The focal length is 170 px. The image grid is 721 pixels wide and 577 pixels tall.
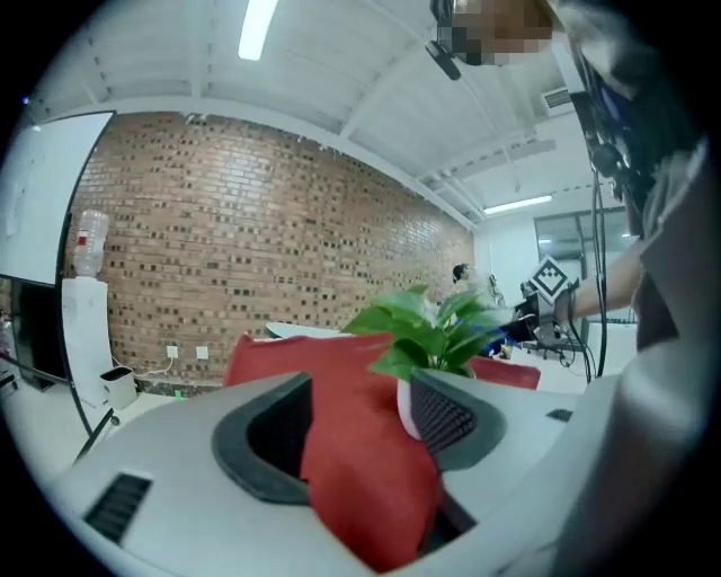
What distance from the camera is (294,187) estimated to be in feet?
5.527

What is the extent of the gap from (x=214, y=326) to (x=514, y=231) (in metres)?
6.089

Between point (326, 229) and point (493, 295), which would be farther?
point (493, 295)

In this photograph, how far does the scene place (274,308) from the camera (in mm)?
1557

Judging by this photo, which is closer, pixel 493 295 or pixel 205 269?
pixel 205 269

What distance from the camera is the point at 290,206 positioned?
166.1 cm

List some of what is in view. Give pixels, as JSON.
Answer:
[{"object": "pot", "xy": [407, 407]}]

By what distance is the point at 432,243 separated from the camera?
10.126ft

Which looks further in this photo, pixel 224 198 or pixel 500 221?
pixel 500 221

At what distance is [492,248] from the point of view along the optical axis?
3.988 metres

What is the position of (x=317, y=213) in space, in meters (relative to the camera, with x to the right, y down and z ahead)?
(-0.504, -0.809, 1.829)

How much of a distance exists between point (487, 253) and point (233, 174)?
555.4 centimetres

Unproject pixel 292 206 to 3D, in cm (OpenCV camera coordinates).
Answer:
(-74.1, -83.7, 167.2)

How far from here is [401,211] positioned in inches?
103.28

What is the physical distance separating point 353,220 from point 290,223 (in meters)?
0.795

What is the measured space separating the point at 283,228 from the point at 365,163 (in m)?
1.628

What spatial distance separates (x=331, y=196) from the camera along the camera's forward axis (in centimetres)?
193.7

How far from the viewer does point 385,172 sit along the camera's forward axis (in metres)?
2.466
